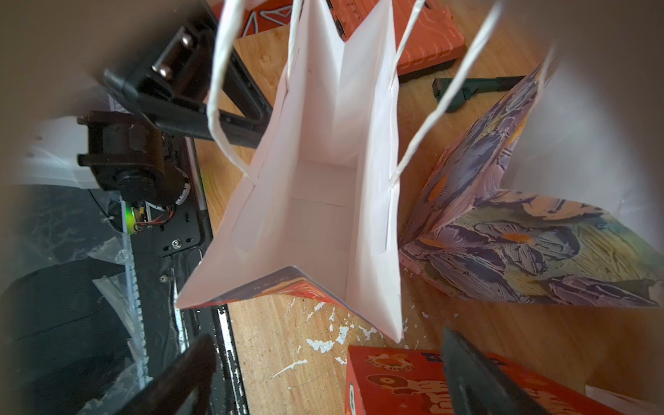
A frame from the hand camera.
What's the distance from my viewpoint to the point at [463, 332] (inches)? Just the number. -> 14.0
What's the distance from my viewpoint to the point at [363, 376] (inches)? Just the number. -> 9.4
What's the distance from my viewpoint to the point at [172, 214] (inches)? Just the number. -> 15.4
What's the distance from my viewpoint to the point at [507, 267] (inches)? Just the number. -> 8.3
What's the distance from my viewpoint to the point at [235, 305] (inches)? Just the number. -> 14.2
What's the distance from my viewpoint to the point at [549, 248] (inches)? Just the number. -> 6.5
